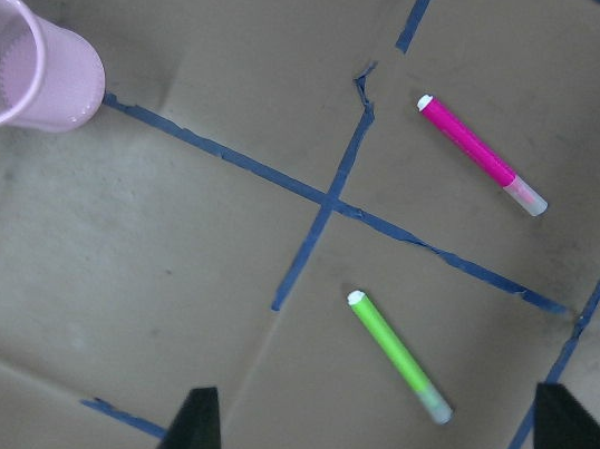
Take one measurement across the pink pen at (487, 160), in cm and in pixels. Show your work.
Real size ~ 13.5 cm
Edge pixels: (421, 98), (542, 211)
Size in the image = sqrt((542 - 421)**2 + (211 - 98)**2) = 166 px
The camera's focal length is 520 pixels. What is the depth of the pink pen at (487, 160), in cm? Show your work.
Distance from the camera = focal length * real size / size in the image = 520 * 13.5 / 166 = 42.3 cm
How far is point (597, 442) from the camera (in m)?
0.113
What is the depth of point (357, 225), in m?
0.425
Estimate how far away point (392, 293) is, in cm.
43.0
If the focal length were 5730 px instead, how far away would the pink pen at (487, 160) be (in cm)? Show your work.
Distance from the camera = focal length * real size / size in the image = 5730 * 13.5 / 166 = 466.0 cm
